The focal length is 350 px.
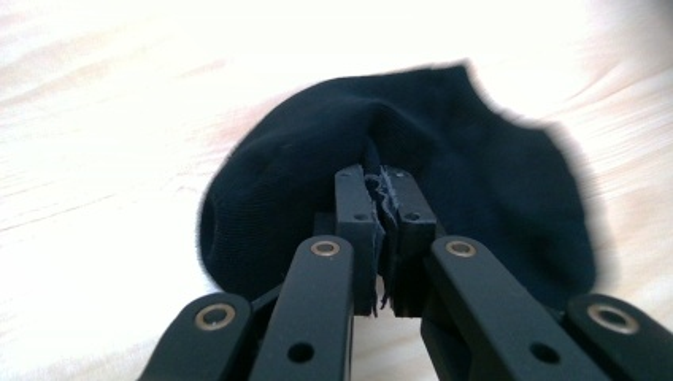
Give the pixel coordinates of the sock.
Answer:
(476, 159)

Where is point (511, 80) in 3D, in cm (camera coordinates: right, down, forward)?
(8.3, -5.3, 16.3)

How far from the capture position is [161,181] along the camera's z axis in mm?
122

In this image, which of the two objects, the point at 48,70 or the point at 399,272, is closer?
the point at 399,272

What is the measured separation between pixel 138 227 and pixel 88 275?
0.020 m

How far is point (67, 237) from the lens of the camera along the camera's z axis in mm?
112

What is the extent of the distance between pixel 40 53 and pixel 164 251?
9.1 cm

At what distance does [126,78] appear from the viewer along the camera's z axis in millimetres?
132

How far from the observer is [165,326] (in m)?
0.109

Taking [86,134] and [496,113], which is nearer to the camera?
[86,134]

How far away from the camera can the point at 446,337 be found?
7.1 cm

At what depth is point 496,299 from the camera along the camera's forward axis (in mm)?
58

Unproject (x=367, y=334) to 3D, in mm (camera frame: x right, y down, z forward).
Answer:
(11, 49, 118)

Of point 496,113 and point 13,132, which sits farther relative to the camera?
point 496,113

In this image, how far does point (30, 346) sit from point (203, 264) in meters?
0.056

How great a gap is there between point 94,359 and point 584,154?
206 millimetres

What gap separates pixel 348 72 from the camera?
0.149 m

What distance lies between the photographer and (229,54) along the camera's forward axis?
142mm
